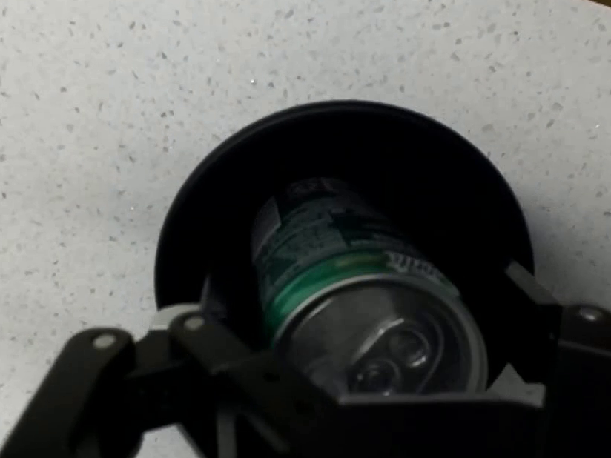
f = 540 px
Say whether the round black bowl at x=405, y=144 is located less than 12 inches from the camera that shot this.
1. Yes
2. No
1
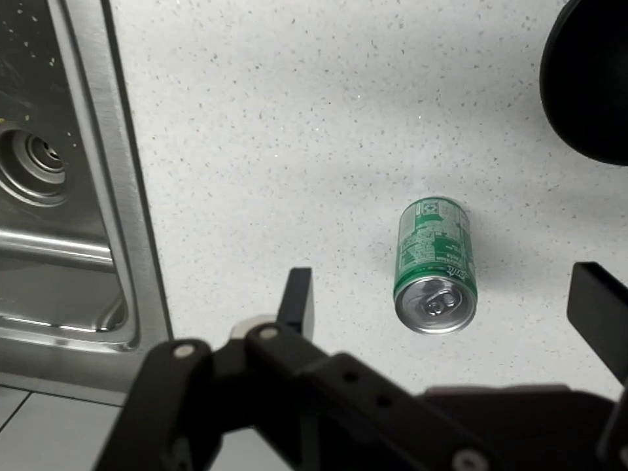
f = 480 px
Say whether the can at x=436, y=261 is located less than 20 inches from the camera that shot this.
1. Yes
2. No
1
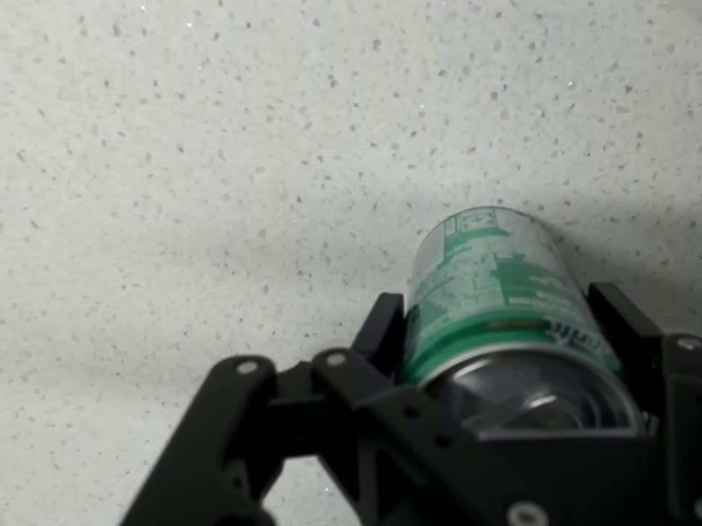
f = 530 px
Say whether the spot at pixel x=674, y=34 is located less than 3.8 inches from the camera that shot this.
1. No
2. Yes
1
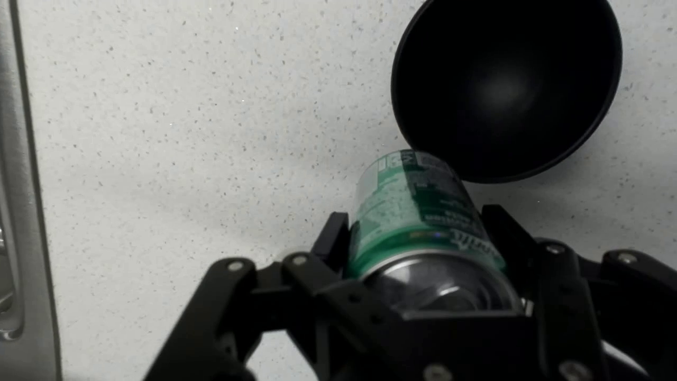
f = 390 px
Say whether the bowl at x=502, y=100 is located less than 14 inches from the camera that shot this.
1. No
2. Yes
2
